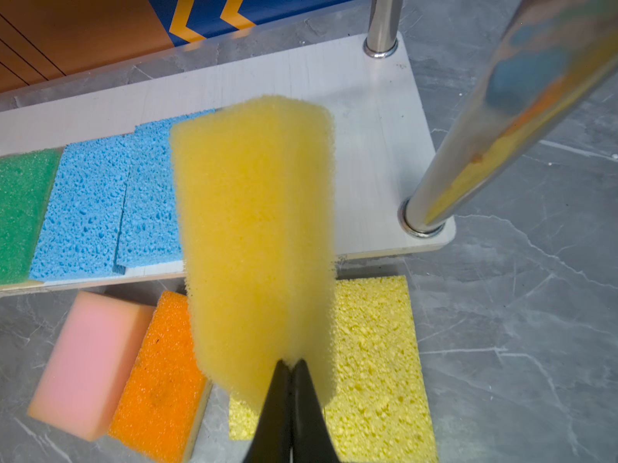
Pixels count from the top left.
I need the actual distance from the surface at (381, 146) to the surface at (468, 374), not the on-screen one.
Approximately 0.180 metres

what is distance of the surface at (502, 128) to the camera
Approximately 0.096 metres

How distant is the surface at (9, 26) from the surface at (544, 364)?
Approximately 0.720 metres

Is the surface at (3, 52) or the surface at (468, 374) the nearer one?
The surface at (468, 374)

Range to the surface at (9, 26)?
Approximately 0.333 metres

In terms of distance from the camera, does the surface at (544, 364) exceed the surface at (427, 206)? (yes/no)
Yes

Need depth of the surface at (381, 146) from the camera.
Approximately 0.209 metres

